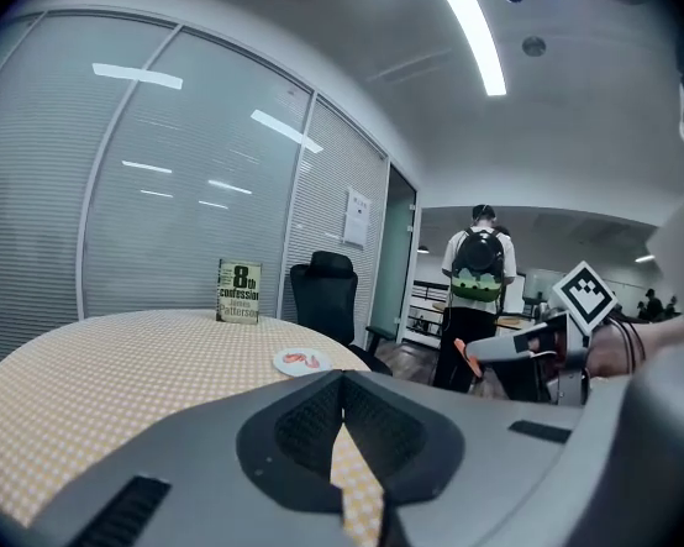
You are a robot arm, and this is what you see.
Query: Is it more than 4.3 metres from the camera to the spot at pixel x=379, y=240? Return a boolean.
Result: False
Query: At what distance from the camera does the spot at pixel x=380, y=364 appear? Tell me briefly.
Result: 1.05 metres.
Query: Work out how far the backpack @ x=478, y=287 is from the camera's viewpoint. Tell me briefly.
Result: Depth: 1.04 metres.
Query: distance camera the spot at pixel x=331, y=227
Tell me briefly.
Result: That's 1.43 metres.
Query: Depth reading at the spot at pixel x=416, y=148? Tell me briefly.
Result: Looks like 2.43 metres.
